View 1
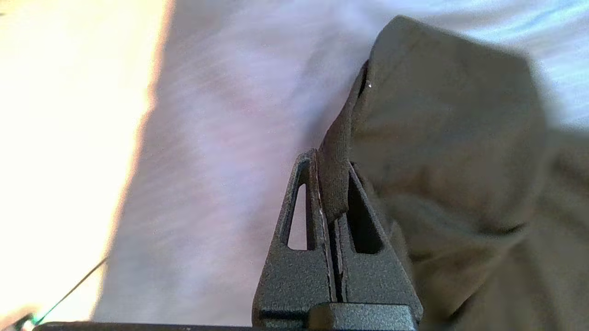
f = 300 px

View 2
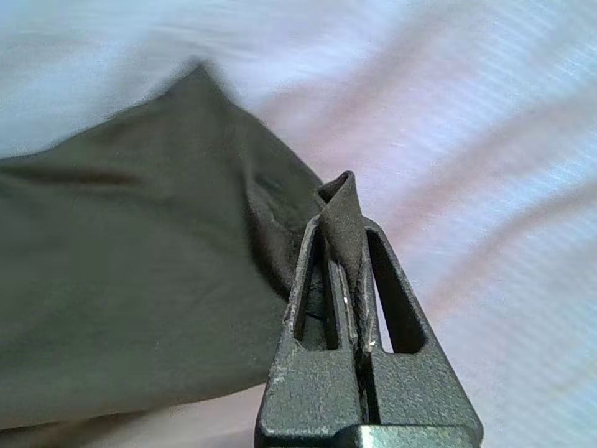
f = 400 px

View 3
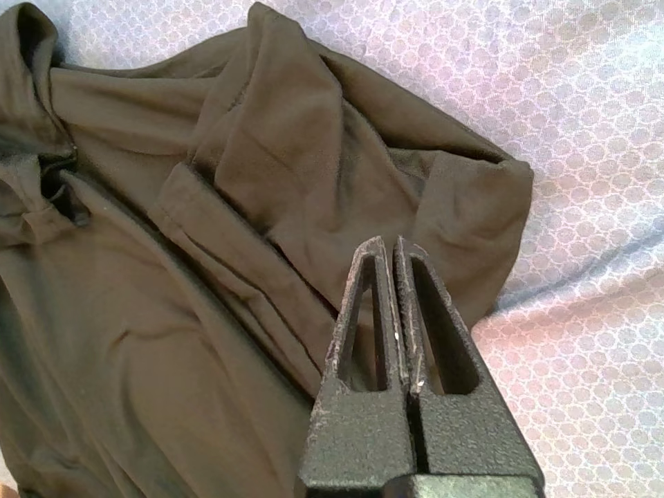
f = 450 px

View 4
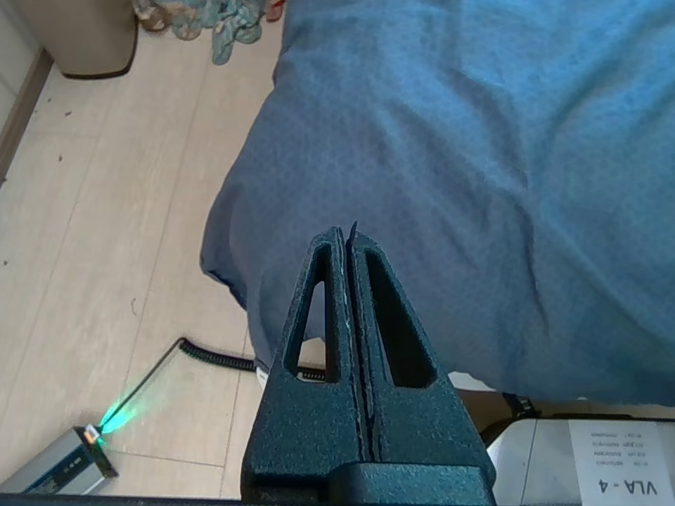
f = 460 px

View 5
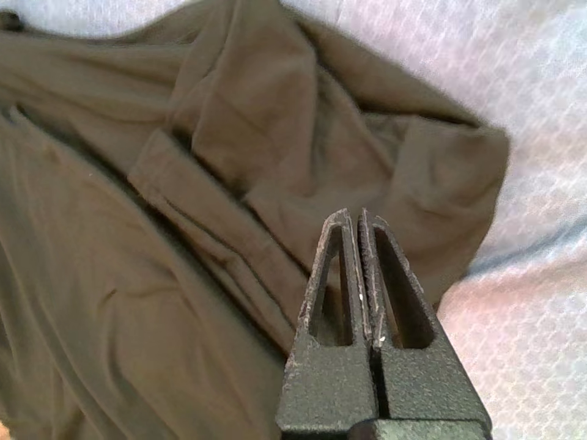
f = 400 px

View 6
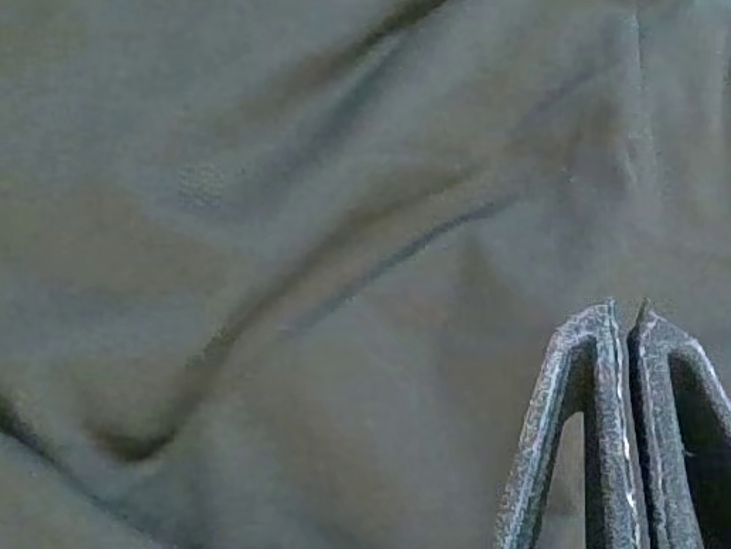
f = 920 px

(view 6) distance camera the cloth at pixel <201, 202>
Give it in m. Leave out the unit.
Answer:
0.218
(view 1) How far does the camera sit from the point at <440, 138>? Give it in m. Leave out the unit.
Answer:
0.177
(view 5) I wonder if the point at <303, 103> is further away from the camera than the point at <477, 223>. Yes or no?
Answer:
yes
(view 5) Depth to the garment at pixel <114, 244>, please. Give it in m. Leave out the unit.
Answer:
0.256
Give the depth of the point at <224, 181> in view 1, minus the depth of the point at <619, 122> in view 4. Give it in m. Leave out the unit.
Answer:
-0.142
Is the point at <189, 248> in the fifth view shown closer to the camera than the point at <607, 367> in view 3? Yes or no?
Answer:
no
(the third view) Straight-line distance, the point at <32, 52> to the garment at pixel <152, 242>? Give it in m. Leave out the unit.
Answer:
0.161
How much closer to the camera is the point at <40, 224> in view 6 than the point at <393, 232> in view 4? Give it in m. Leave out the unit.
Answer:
0.060
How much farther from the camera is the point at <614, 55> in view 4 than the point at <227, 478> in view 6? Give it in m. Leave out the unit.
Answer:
0.113
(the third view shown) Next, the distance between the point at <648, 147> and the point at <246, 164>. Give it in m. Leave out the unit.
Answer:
0.188
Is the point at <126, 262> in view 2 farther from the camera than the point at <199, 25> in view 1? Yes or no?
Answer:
yes
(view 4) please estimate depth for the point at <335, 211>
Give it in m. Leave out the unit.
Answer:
0.277
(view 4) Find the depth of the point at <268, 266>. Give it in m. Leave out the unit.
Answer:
0.303
